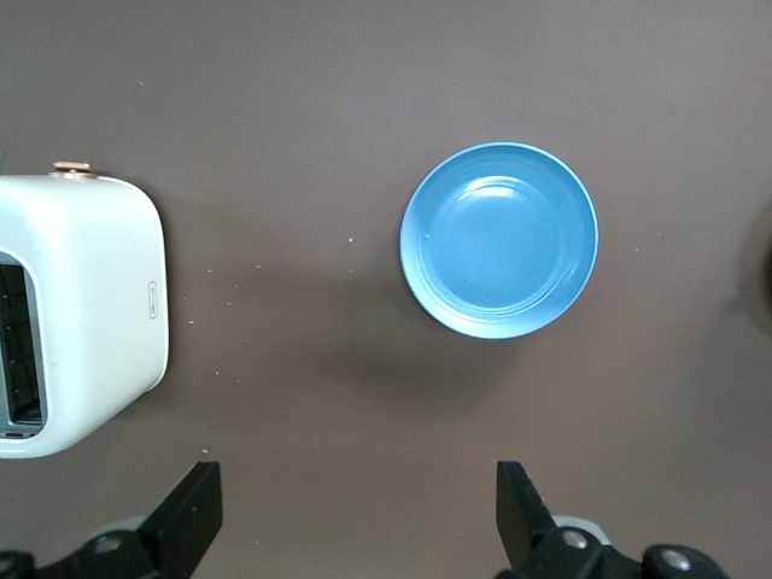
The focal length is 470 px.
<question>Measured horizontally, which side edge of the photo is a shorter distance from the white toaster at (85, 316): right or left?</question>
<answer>left</answer>
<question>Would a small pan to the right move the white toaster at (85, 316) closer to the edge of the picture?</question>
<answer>yes</answer>
